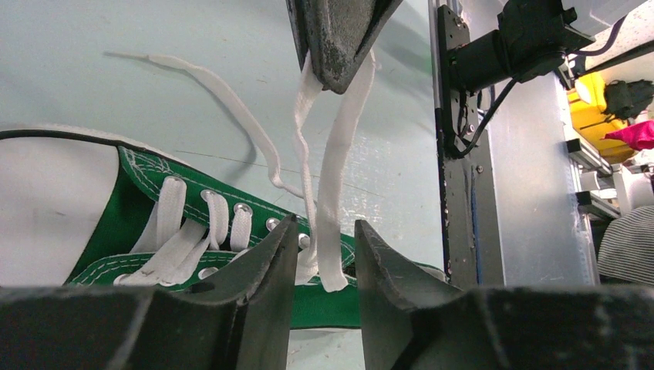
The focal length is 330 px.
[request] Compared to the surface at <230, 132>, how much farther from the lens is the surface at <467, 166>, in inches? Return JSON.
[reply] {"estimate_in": 7.8}
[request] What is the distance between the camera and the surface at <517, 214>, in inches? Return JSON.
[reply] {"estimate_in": 19.8}
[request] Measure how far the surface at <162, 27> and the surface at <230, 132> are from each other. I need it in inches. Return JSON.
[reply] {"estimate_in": 3.1}
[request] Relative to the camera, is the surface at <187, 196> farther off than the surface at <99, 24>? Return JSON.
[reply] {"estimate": false}
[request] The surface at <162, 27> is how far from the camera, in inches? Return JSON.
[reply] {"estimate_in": 8.5}
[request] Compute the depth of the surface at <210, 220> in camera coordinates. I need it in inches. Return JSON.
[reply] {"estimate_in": 5.9}
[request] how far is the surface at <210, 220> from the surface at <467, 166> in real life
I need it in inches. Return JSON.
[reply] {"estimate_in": 14.4}
